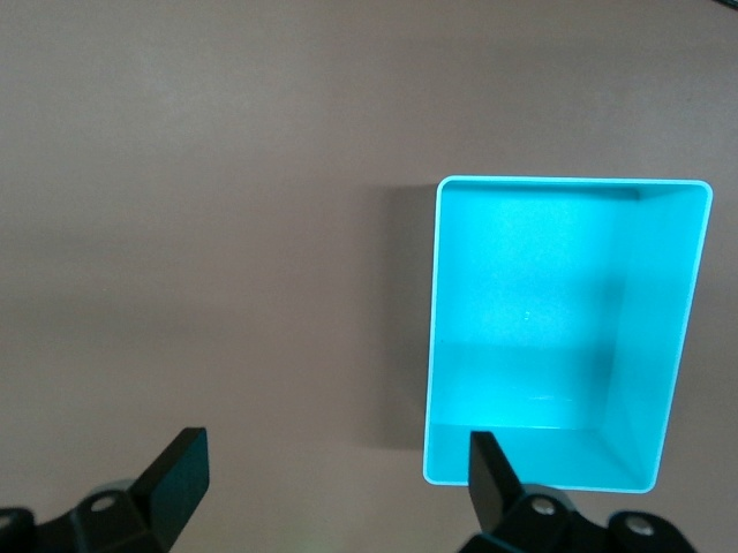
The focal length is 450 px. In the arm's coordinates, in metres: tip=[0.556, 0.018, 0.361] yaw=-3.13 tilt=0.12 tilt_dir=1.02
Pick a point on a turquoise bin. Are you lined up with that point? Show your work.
Turquoise bin: at (565, 277)
Spot straight below the gripper: (379, 261)
Offset right in the image ≈ 0.213 m
Offset up in the image ≈ -0.017 m
Image right, in the arm's axes = (cos(yaw), sin(yaw)) = (cos(-3.13), sin(-3.13)) = (-1.000, -0.012)
Image up, in the arm's axes = (-sin(yaw), cos(yaw)) = (0.012, -1.000)
Move = offset right · image right + offset up · image up = 0.213 · (-1.000, -0.012) + (-0.017) · (0.012, -1.000) = (-0.213, 0.014) m
New position = tip + move = (0.556, 0.018) + (-0.213, 0.014) = (0.343, 0.032) m
Distance to move = √((-0.213)² + 0.014²) = 0.213 m
Lined up (within 0.02 m)? 0.213 ≥ 0.02, so no
